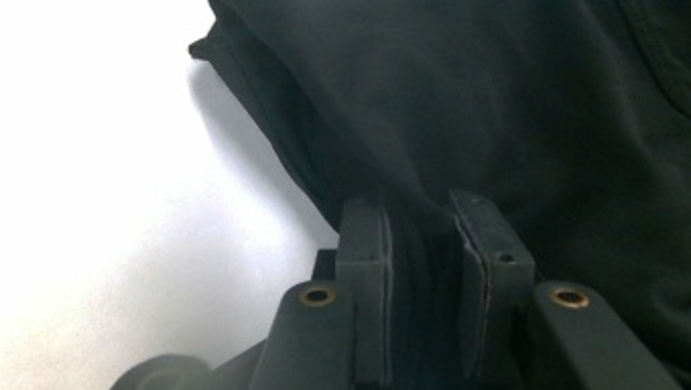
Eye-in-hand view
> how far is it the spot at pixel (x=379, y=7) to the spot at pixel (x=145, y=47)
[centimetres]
approx. 6.3 cm
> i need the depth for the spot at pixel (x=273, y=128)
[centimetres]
approx. 9.7 cm
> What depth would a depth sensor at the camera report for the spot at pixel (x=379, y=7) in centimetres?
approx. 11.1 cm
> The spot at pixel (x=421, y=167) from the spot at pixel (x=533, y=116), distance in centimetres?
approx. 3.7 cm
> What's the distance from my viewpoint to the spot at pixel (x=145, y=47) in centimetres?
approx. 12.2 cm
